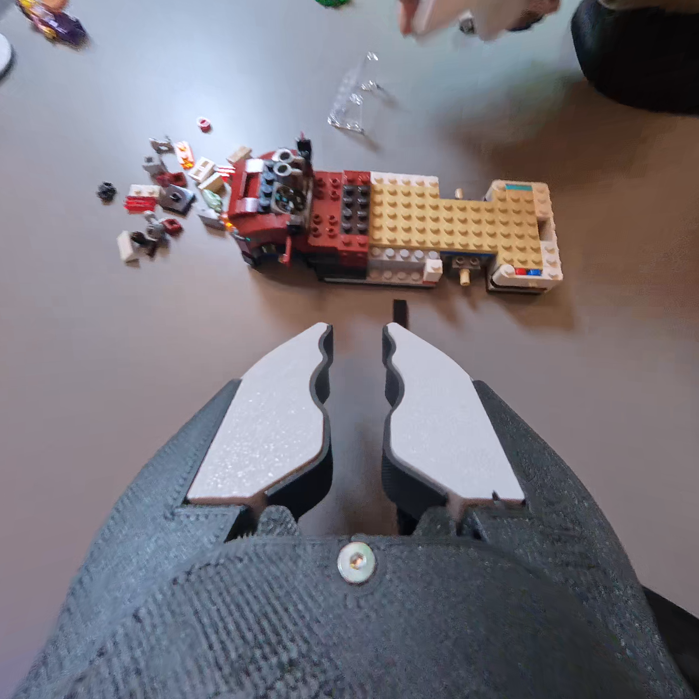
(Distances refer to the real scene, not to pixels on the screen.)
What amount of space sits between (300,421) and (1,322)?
20.3 centimetres

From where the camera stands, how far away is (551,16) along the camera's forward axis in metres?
0.254

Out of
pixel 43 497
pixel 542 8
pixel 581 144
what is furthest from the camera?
pixel 581 144

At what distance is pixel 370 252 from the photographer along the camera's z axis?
17.4cm

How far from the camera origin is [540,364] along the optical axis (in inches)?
6.85

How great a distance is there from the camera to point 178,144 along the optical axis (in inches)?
8.12

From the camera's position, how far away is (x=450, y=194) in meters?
0.205

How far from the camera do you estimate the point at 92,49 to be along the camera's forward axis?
23.2cm

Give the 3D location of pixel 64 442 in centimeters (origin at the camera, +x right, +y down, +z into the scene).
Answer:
(-14.1, 4.5, 15.9)

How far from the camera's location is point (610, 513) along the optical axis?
0.153 m

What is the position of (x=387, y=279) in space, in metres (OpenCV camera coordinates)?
(0.022, -0.041, 0.179)

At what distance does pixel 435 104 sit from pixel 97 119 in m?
0.234

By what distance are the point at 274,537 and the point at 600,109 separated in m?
0.340

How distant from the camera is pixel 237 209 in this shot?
0.154m

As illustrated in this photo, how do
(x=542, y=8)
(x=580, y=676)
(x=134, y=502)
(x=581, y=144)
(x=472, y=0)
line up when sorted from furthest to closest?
1. (x=581, y=144)
2. (x=542, y=8)
3. (x=472, y=0)
4. (x=134, y=502)
5. (x=580, y=676)

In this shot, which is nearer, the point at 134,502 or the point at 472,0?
the point at 134,502

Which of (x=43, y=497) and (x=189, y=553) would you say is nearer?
(x=189, y=553)

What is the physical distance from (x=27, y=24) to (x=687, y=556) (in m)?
0.536

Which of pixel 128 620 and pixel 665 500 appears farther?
pixel 665 500

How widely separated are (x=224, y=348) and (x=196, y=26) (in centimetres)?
26.1

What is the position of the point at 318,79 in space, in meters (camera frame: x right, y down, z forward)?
(-0.023, -0.200, 0.230)

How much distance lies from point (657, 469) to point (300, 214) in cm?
22.7

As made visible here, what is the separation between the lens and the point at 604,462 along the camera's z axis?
0.160 m
